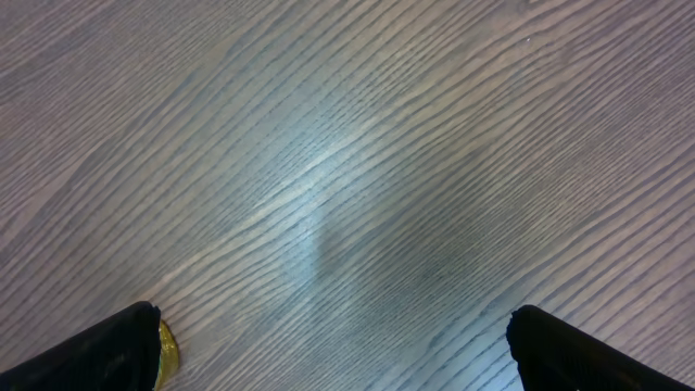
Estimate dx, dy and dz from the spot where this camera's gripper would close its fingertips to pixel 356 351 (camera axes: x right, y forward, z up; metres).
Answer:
(0.010, 0.177, -0.087)

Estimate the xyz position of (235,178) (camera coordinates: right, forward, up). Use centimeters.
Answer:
(-8.7, 28.1, 1.2)

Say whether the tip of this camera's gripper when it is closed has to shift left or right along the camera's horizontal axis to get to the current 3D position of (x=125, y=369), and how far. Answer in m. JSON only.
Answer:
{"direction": "left", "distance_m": 0.049}

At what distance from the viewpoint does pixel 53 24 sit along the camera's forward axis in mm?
293

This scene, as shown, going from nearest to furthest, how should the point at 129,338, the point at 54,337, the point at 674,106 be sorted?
the point at 129,338
the point at 674,106
the point at 54,337

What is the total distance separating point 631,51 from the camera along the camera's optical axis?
26.4cm

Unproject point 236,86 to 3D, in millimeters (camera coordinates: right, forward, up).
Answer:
(-87, 282, 87)

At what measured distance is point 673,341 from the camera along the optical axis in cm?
25.8

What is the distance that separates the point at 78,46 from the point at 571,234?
16.69 inches

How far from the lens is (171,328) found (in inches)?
11.12

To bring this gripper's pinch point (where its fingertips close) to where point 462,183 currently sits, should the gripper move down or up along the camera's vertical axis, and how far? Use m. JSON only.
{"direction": "up", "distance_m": 0.043}

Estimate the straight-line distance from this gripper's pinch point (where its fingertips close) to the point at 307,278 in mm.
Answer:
186

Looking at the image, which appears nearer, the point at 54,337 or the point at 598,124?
the point at 598,124

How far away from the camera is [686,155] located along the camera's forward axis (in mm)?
260

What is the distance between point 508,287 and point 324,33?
0.244 m

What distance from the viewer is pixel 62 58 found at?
29.2 cm

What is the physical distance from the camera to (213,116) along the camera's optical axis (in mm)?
283

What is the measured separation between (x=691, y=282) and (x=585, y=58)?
18.4 cm

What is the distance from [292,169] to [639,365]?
239 millimetres

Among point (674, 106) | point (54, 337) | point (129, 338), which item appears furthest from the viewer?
point (54, 337)

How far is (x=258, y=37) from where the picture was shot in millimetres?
282

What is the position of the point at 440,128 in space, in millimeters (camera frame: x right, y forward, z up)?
(74, 272, 50)

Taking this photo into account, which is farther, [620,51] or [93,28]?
[93,28]

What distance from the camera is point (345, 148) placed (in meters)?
0.276

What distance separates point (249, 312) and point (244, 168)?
0.373ft

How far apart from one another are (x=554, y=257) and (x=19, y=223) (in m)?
0.432

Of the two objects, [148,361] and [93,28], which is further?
[93,28]
